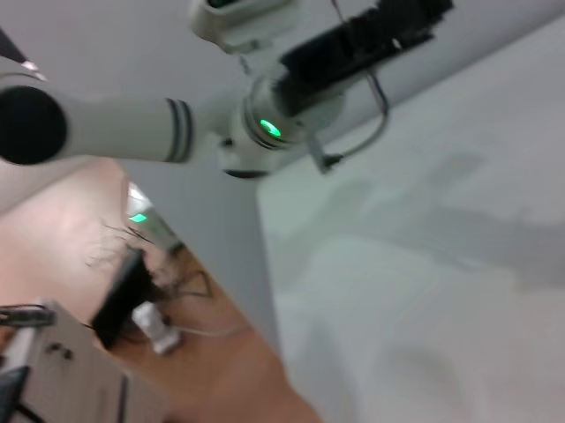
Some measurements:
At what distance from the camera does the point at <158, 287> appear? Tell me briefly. Maybe 2.18 meters.
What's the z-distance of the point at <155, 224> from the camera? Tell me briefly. About 2.30 meters.
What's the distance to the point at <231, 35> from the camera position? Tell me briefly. About 0.43 meters from the camera.
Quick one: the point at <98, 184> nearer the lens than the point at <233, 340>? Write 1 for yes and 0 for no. 0
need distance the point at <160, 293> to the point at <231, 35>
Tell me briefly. approx 1.84 meters
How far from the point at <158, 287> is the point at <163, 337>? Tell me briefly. About 0.33 meters, straight-line.
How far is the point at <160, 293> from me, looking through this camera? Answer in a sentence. The camera is 2.15 meters from the point at <160, 293>.
